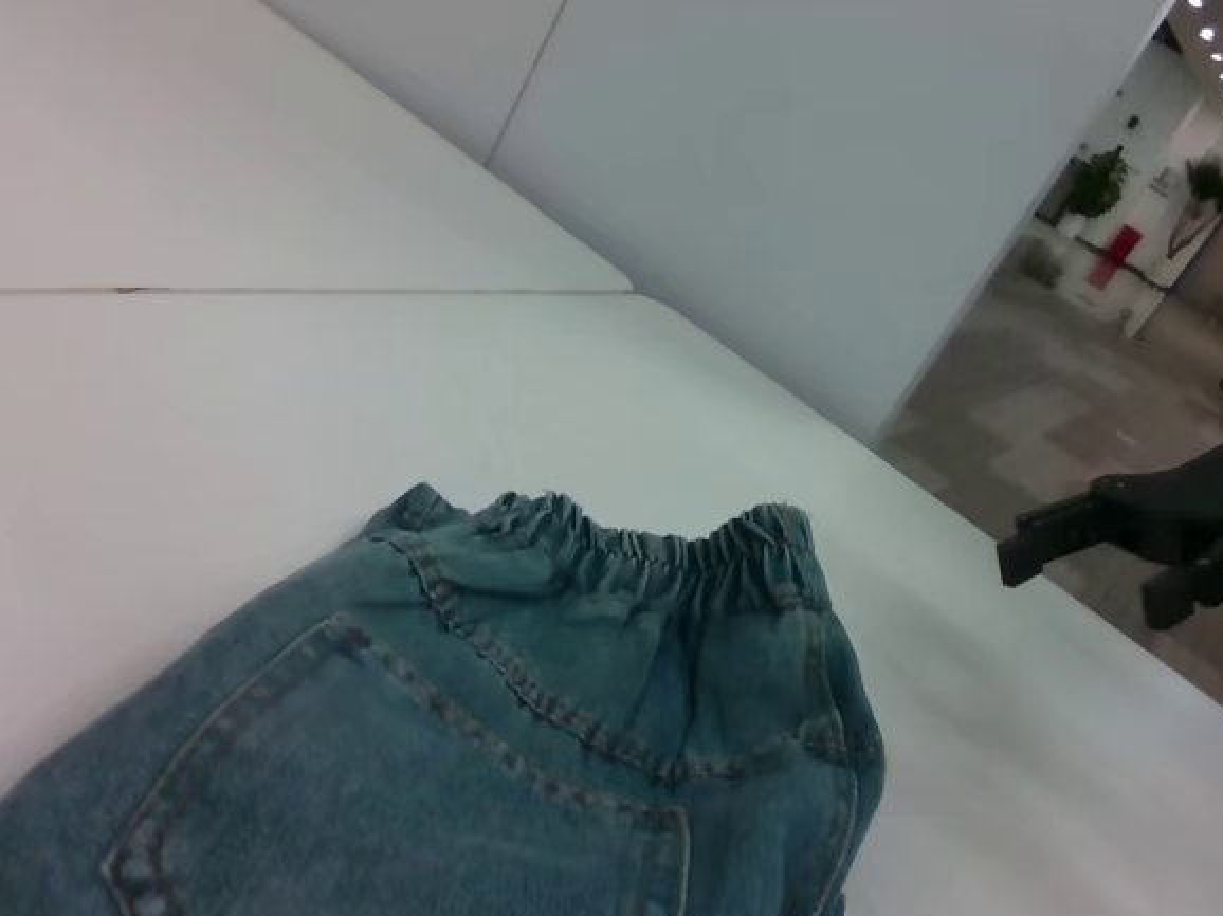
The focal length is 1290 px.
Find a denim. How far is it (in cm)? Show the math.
Position in the image: (510, 724)
Edge pixels: (106, 717), (870, 717)
Apparent size = 870 - 106 = 764 px
Physical size ~ 21.2 cm
Depth = focal length * physical size / apparent size = 1290 * 21.2 / 764 = 35.8 cm
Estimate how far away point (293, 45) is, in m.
1.06
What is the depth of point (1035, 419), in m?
3.91
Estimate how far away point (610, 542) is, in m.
0.45
